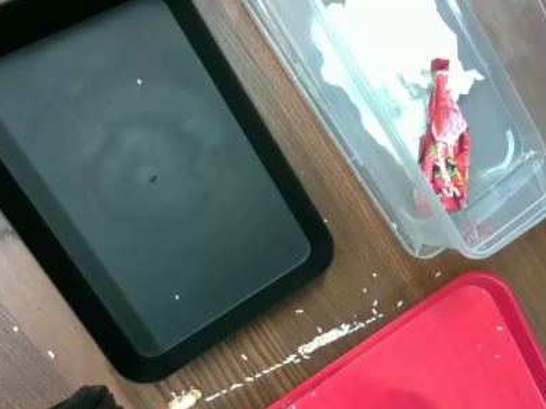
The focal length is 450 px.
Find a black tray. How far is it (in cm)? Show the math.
Location: (129, 165)
Edges: (14, 226), (236, 79)
Apparent size = √((236 - 14)² + (226 - 79)²) = 266 px
True size ≈ 20.2 cm
Depth = focal length × true size / apparent size = 450 × 20.2 / 266 = 34.2 cm
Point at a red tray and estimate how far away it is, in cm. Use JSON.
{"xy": [445, 379], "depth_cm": 43.6}
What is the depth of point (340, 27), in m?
0.39
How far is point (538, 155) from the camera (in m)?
0.45
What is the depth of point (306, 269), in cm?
39.3
